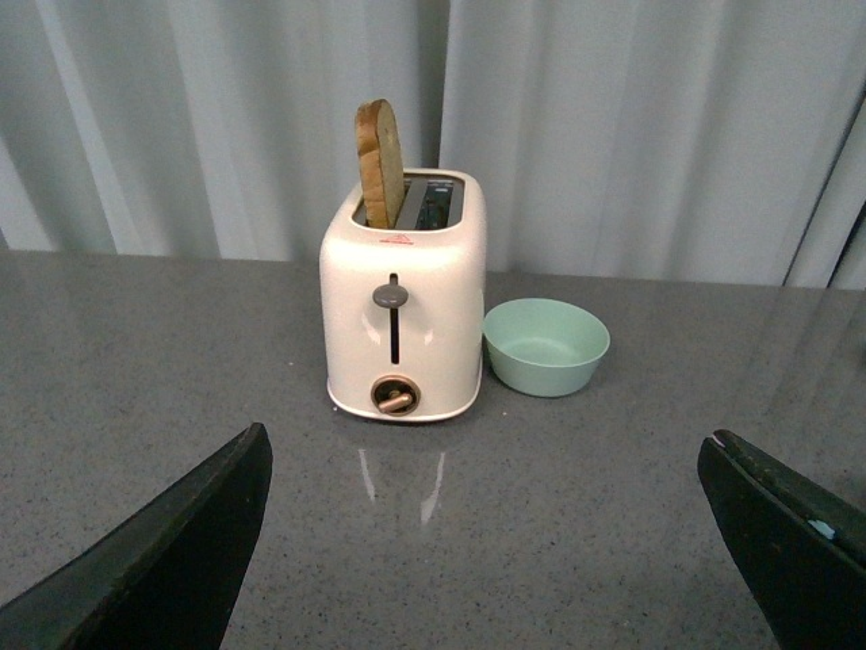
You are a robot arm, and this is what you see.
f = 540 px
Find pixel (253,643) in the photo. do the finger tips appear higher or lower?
In the photo, the finger tips appear higher than pixel (253,643).
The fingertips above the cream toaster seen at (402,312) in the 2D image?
No.
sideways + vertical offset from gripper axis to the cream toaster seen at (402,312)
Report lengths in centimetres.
You'd move 3.0 cm to the left and 11.2 cm down.
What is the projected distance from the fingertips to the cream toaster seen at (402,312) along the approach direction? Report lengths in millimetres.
265 mm from the fingertips.
